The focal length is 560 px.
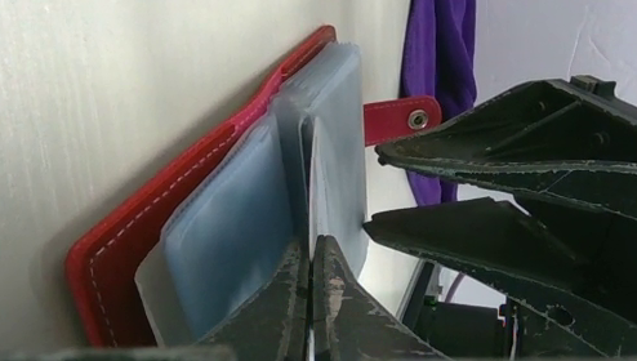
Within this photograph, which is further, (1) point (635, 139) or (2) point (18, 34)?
(1) point (635, 139)

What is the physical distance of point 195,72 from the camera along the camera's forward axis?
136 millimetres

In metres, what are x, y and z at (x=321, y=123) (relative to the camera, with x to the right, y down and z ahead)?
(0.001, -0.018, 0.170)

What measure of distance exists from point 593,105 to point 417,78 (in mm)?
209

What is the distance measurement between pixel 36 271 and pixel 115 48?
45 millimetres

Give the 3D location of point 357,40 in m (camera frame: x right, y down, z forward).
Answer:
(0.019, -0.068, 0.271)

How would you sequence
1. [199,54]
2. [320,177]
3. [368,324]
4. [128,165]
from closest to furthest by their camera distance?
[368,324]
[128,165]
[199,54]
[320,177]

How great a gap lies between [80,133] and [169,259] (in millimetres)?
29

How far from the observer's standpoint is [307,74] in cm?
17.9

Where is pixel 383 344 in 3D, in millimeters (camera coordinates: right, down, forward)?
(9, 23, 79)

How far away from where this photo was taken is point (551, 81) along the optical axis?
0.223 meters

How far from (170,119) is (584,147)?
152 mm

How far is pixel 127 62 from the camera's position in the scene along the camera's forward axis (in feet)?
0.369

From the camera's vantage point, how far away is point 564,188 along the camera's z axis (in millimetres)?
185

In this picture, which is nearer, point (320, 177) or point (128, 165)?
point (128, 165)

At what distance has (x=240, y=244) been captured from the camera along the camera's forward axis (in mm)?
136

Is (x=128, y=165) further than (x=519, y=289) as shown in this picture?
No

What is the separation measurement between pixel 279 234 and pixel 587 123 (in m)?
0.124

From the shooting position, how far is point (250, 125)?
0.512 ft

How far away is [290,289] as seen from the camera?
10.4 centimetres

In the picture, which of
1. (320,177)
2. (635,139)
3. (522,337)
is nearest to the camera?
(320,177)

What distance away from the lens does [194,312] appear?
0.386ft
